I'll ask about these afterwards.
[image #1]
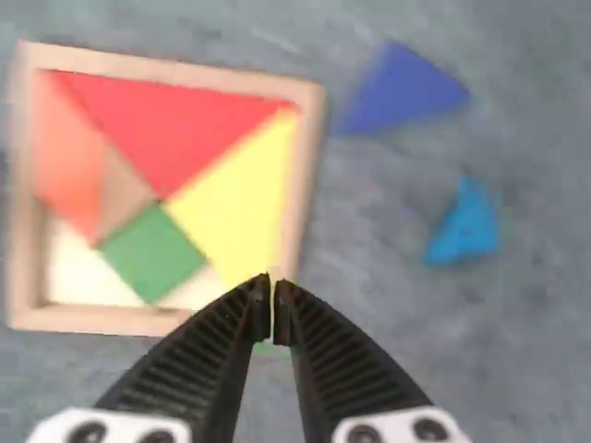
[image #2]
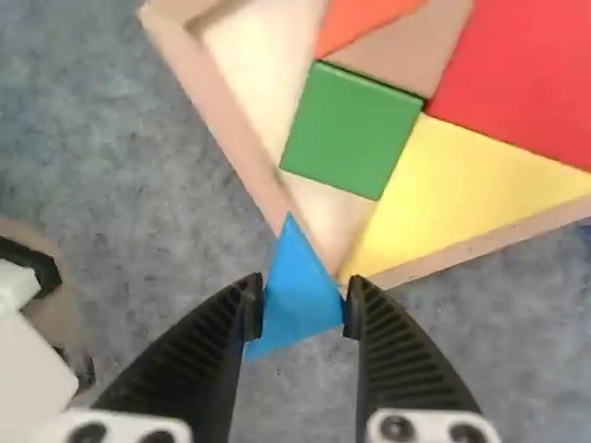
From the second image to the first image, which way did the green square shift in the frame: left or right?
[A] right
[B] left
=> B
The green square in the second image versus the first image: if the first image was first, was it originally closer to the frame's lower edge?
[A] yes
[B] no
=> A
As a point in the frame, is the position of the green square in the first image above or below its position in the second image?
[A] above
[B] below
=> B
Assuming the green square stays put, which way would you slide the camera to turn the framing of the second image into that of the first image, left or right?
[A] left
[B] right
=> B
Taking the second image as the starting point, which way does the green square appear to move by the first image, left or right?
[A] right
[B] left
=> B
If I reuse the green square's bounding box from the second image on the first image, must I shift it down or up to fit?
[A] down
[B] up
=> A
